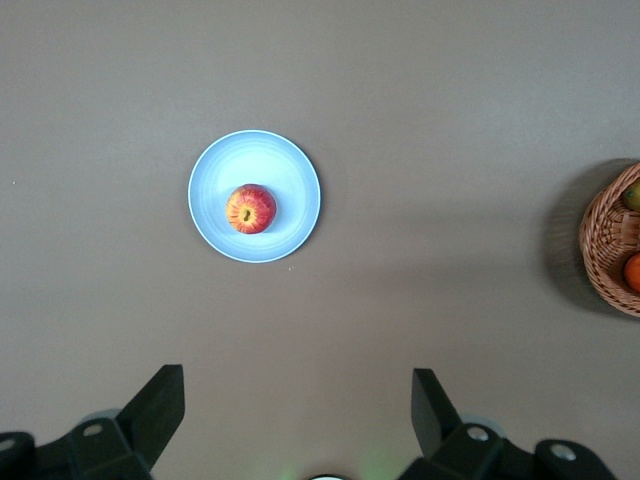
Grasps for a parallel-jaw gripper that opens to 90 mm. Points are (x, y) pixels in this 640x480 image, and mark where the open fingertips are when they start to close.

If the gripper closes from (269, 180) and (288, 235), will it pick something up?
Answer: No

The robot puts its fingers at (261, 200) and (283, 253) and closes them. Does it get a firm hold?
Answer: No

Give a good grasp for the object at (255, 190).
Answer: [[239, 180], [266, 235]]

